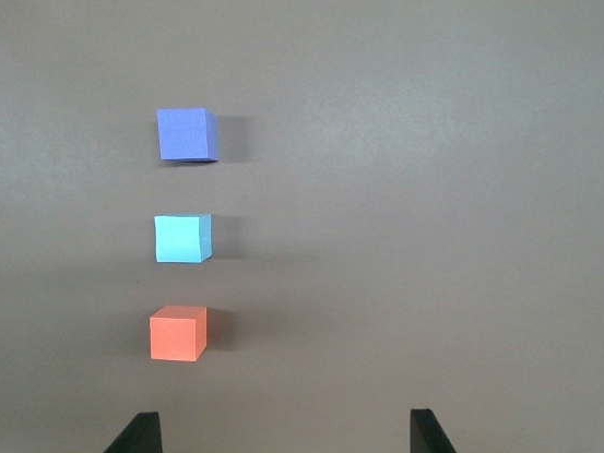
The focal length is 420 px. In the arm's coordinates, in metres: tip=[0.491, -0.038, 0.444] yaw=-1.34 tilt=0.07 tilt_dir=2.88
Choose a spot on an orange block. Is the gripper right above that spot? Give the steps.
Orange block: pixel (178, 326)
Going straight down, the gripper lands at: (313, 249)
Offset right in the image ≈ -0.182 m
Offset up in the image ≈ -0.095 m
Image right, in the arm's axes = (cos(yaw), sin(yaw)) = (cos(-1.34), sin(-1.34)) = (0.229, -0.973)
Image up, in the arm's axes = (-sin(yaw), cos(yaw)) = (0.973, 0.229)
Move = offset right * image right + offset up * image up = -0.182 * (0.229, -0.973) + (-0.095) * (0.973, 0.229) = (-0.134, 0.155) m
New position = tip + move = (0.491, -0.038) + (-0.134, 0.155) = (0.357, 0.117) m
Length of the move = sqrt((-0.134)^2 + 0.155^2) = 0.205 m
Lined up (within 0.02 m)? 0.205 >= 0.02, so no
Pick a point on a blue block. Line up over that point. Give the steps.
Blue block: pixel (188, 135)
Going straight down, the gripper lands at: (313, 249)
Offset right in the image ≈ -0.151 m
Offset up in the image ≈ 0.153 m
Image right, in the arm's axes = (cos(yaw), sin(yaw)) = (cos(-1.34), sin(-1.34)) = (0.229, -0.973)
Image up, in the arm's axes = (-sin(yaw), cos(yaw)) = (0.973, 0.229)
Move = offset right * image right + offset up * image up = -0.151 * (0.229, -0.973) + 0.153 * (0.973, 0.229) = (0.114, 0.182) m
New position = tip + move = (0.491, -0.038) + (0.114, 0.182) = (0.605, 0.144) m
Length of the move = sqrt(0.114^2 + 0.182^2) = 0.215 m
Already lined up (within 0.02 m)? 0.215 >= 0.02, so no
